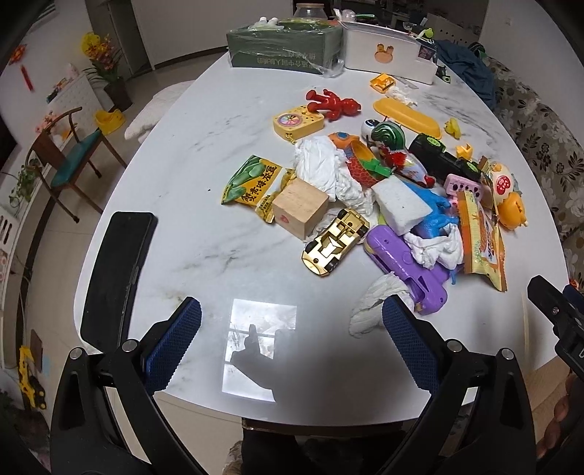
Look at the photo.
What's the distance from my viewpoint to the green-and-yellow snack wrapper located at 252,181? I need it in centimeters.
The range from the camera to the green-and-yellow snack wrapper located at 252,181 is 21.6 cm.

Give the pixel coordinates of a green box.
281,51

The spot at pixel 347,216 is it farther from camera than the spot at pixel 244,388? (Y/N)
Y

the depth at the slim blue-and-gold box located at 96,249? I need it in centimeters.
I don't see any slim blue-and-gold box in this image.

